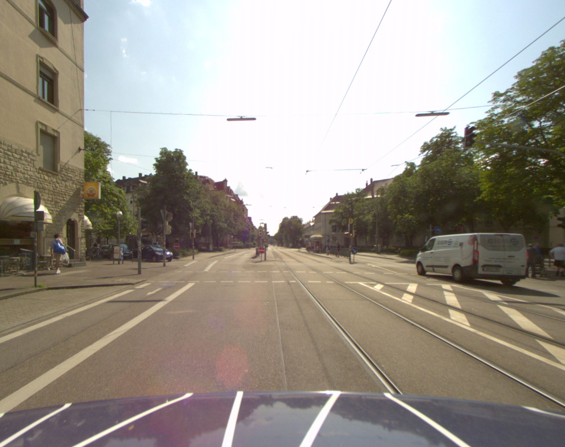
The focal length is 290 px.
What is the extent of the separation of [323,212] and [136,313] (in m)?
76.8

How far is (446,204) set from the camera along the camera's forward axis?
31.1 metres

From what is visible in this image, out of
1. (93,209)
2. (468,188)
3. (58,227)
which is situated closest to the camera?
(58,227)

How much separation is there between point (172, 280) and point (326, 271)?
9305mm

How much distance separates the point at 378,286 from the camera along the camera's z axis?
38.3ft

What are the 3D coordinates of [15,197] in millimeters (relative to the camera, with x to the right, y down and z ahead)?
(-11997, -1213, 11380)

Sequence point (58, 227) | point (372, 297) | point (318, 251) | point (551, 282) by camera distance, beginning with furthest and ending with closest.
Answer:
1. point (318, 251)
2. point (551, 282)
3. point (58, 227)
4. point (372, 297)

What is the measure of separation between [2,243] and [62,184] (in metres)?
4.58

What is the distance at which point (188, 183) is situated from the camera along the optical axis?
35.0m

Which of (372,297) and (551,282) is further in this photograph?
(551,282)

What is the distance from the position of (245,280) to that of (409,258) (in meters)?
27.3

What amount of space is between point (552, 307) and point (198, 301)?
9.76 meters

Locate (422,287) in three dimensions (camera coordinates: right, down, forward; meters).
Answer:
(5.18, 2.48, 11.61)

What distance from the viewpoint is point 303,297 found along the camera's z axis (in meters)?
8.93

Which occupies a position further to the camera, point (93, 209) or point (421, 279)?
point (93, 209)

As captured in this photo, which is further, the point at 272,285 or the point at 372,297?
the point at 272,285

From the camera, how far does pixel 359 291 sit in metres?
10.3

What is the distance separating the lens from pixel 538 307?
862 cm

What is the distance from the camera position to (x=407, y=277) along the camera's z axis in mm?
15075

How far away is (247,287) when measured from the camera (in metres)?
10.8

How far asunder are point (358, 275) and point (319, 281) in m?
3.45

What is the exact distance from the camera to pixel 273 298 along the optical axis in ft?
29.1

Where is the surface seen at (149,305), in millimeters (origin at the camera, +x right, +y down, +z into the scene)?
(-3819, 2320, 7536)
